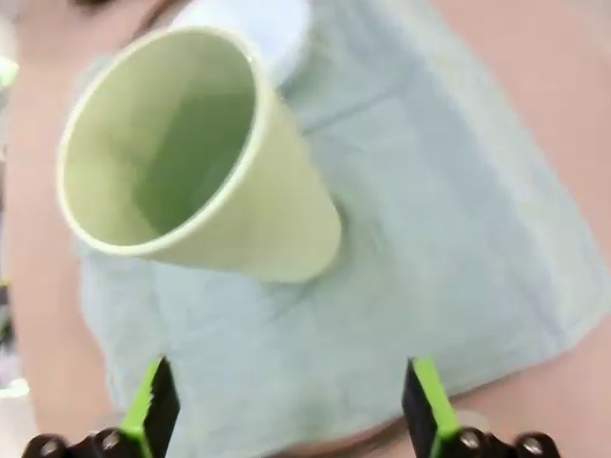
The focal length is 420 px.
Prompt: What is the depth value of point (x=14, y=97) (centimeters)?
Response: 45.7 cm.

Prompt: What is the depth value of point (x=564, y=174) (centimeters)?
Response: 23.1 cm.

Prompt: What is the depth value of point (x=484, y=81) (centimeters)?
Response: 26.1 cm.

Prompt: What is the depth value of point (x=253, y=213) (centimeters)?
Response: 13.7 cm.

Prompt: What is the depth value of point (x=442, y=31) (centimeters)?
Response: 27.9 cm.

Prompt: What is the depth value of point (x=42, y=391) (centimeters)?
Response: 33.1 cm.

